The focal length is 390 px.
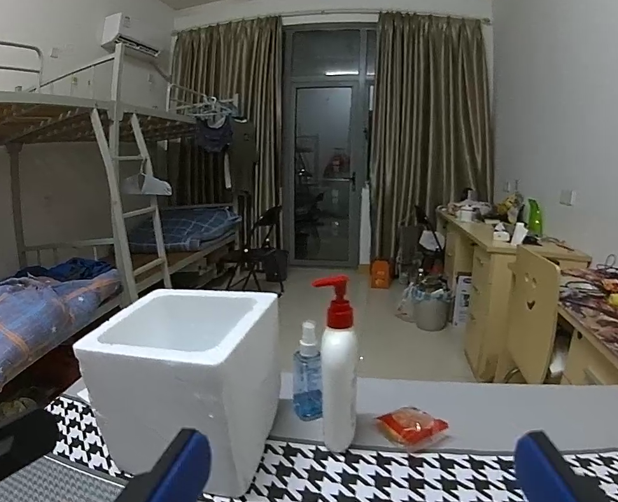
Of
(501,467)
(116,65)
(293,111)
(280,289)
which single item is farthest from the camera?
(293,111)

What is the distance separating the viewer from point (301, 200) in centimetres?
415.5

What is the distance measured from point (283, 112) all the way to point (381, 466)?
12.823 ft

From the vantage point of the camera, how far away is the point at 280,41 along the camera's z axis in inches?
144.57

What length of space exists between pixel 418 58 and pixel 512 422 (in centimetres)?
380.7

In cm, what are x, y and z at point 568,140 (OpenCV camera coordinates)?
(147.3, -72.7, 187.2)

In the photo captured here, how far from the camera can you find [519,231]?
5.737 feet

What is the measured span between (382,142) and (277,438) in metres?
3.586

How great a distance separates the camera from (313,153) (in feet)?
13.260

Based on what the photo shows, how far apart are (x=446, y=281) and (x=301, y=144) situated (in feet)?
7.220

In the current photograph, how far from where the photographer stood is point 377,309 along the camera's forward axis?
2954 millimetres

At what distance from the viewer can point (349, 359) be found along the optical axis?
1.261 feet

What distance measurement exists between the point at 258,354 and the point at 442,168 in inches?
142.60

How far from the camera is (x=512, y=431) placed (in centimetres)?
41.1

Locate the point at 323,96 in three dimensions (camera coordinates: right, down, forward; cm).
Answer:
(11.1, -164.4, 391.2)

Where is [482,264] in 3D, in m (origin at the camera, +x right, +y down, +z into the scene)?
(0.877, 0.051, 1.852)

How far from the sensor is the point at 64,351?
5.596 ft

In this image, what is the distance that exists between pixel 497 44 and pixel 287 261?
10.066 ft

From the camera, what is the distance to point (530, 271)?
109.5cm

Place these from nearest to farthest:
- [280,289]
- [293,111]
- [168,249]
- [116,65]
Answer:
1. [116,65]
2. [168,249]
3. [280,289]
4. [293,111]

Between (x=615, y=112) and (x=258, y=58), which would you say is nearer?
(x=615, y=112)

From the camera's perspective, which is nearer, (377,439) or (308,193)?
(377,439)

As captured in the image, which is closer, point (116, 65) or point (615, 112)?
point (615, 112)
